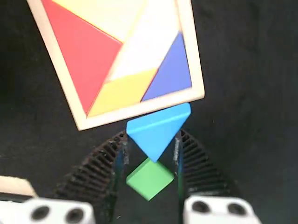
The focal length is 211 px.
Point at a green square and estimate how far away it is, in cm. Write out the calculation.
Pixel: (150, 178)
Edge pixels: (136, 190), (163, 166)
Span in the image = sqrt((163 - 136)^2 + (190 - 166)^2) = 36 px
Physical span: about 4.0 cm
Depth = focal length * physical span / span in the image = 211 * 4.0 / 36 = 23.4 cm
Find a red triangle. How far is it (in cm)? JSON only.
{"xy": [81, 56], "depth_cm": 17.6}
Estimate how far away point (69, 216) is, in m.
0.073
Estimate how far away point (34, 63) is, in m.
0.176
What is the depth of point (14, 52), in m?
0.171
